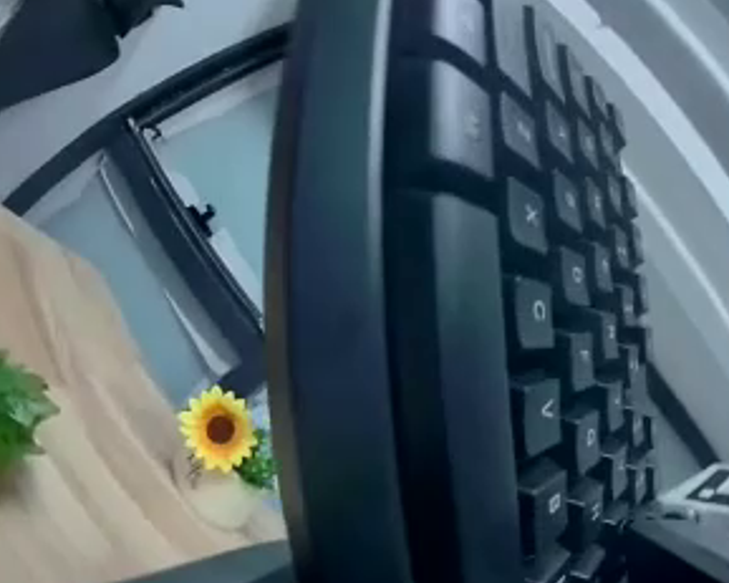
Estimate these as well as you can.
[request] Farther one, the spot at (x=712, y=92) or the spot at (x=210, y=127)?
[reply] spot at (x=210, y=127)
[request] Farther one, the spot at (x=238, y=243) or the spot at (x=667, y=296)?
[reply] spot at (x=238, y=243)
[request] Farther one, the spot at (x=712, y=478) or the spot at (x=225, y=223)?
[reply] spot at (x=225, y=223)
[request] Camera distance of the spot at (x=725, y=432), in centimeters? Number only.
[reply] 82.4
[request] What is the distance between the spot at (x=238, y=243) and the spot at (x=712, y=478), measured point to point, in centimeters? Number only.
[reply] 119.4
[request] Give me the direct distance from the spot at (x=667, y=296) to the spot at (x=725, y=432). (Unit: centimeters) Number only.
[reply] 59.7
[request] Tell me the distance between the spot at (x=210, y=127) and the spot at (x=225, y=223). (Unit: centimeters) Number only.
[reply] 35.0
